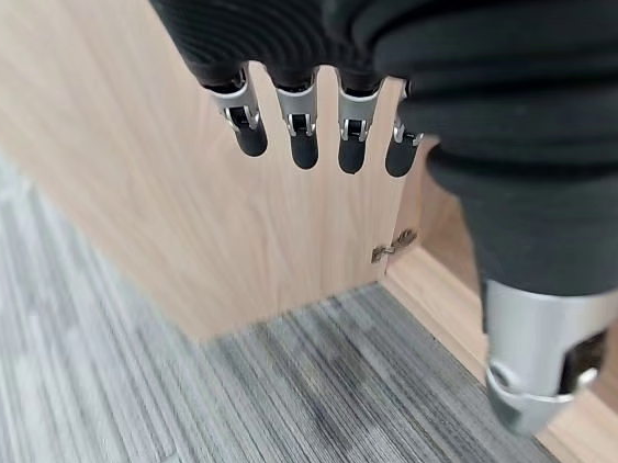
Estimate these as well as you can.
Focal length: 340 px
### Give me the range from the camera to the surface at (88, 408).
A: 1051 millimetres B: 404 millimetres C: 652 millimetres
C

### Can you tell me whether the surface at (215, 18) or the surface at (382, 376) is closer to the camera?
A: the surface at (215, 18) B: the surface at (382, 376)
A

### In this picture, how far from the camera is the surface at (261, 313)?
A: 380 millimetres B: 1191 millimetres C: 215 millimetres D: 673 millimetres
D

### Can you tell me whether the surface at (358, 323) or the surface at (143, 65) is closer to the camera?
A: the surface at (143, 65) B: the surface at (358, 323)
A

### For this image, is the surface at (277, 133) less than 200 millimetres away from the camera?
A: Yes B: No
B

### What is the direct line distance between the surface at (358, 323) and the surface at (277, 133)?
A: 469 millimetres B: 670 millimetres C: 328 millimetres
A

### How far is the surface at (261, 313) located from the surface at (88, 408)?
A: 218 millimetres B: 1003 millimetres C: 603 millimetres D: 362 millimetres
D

### How far apart are the surface at (382, 376) and the surface at (215, 18) in real space, point to point?
A: 316 millimetres B: 71 millimetres C: 150 millimetres D: 666 millimetres
D

